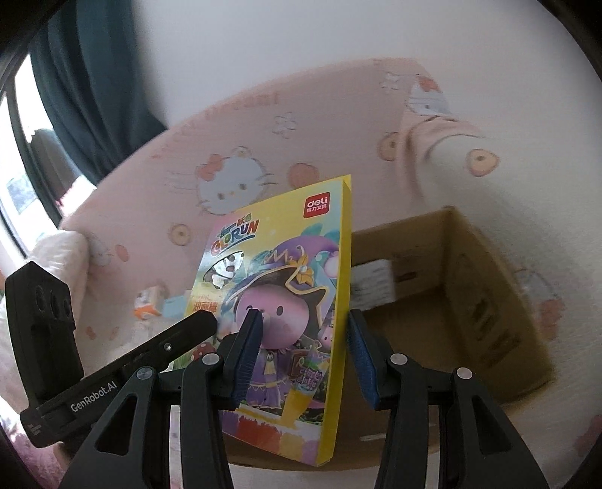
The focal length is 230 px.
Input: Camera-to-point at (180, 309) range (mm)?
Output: 530 mm.
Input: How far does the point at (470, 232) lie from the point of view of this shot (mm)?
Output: 215 mm.
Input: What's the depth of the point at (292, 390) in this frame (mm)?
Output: 101 mm.
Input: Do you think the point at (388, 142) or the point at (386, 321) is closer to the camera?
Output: The point at (386, 321).
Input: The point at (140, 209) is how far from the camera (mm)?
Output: 527 mm.
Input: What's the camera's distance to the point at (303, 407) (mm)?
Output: 94 mm.
